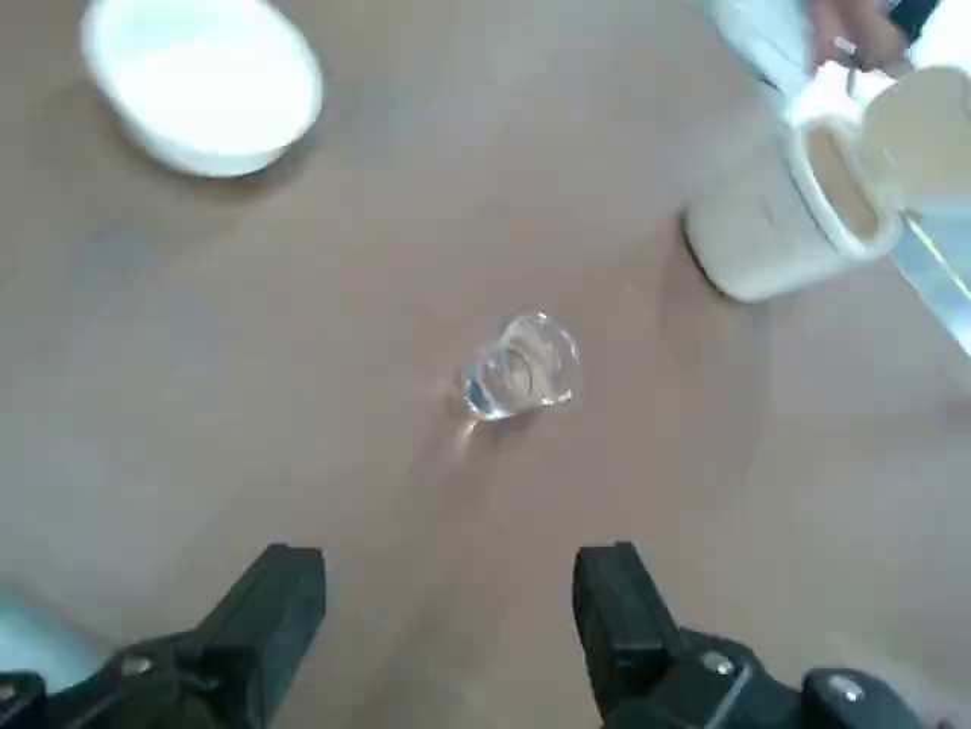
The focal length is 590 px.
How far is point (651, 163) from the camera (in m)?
0.589
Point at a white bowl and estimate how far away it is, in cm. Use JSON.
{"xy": [214, 82], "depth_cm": 37.2}
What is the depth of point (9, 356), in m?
0.294
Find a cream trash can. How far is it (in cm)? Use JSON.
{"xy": [813, 208], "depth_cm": 46.8}
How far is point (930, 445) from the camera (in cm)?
70.9
